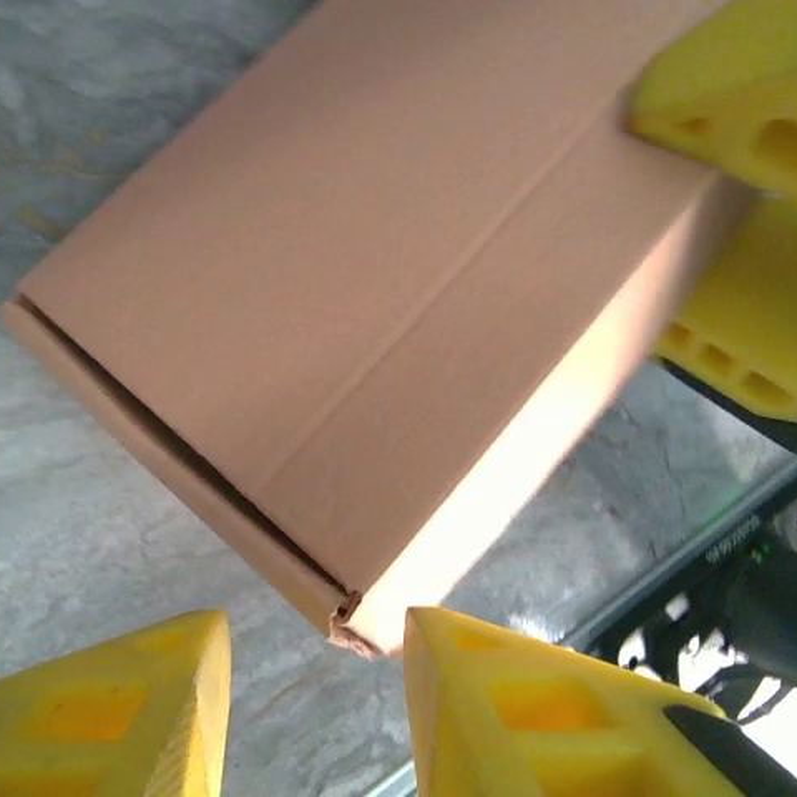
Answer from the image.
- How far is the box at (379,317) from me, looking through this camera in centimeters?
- 11.5 centimetres.
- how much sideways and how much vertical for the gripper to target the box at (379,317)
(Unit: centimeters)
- Right by 1.1 centimetres, up by 3.5 centimetres.
